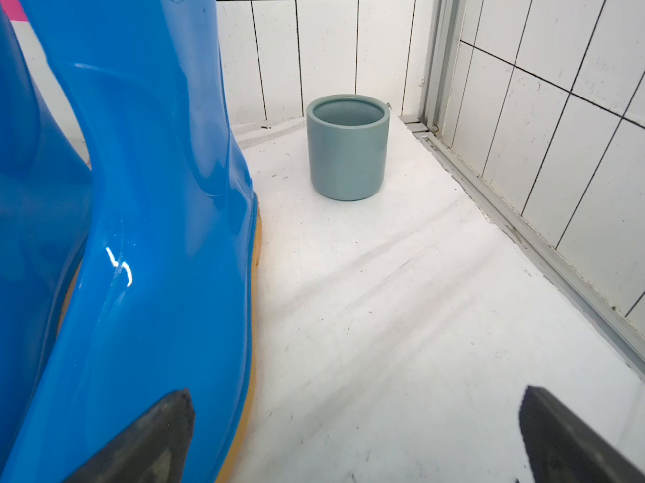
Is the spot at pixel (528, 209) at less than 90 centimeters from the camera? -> Yes.
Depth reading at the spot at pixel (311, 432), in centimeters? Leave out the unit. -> 17.9
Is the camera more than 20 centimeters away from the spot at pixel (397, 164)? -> Yes.
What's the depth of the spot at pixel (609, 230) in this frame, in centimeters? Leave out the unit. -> 25.8
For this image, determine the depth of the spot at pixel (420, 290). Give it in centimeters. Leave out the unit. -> 24.1
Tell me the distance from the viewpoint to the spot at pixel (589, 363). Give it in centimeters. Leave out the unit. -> 19.7
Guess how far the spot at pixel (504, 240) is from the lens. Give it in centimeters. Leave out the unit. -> 28.0
